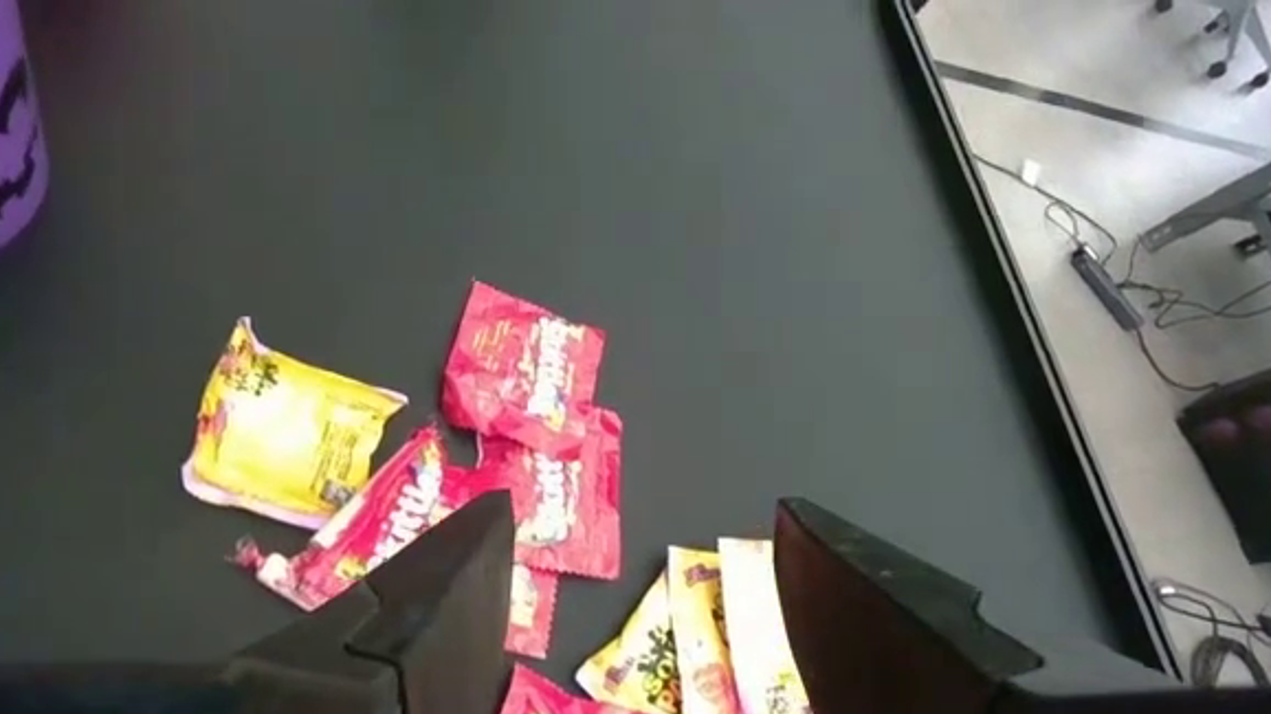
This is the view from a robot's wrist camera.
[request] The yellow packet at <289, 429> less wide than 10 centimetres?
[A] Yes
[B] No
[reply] A
